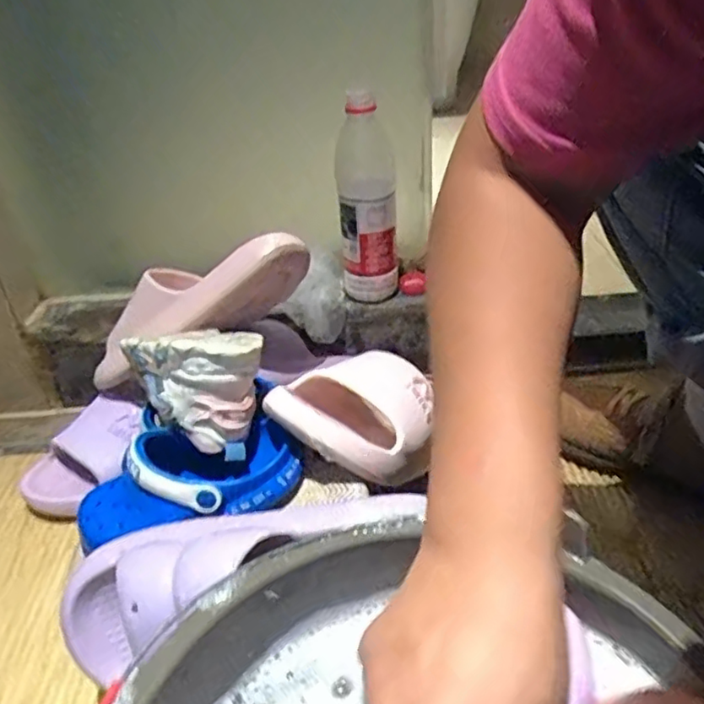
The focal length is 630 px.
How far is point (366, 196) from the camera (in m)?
0.649
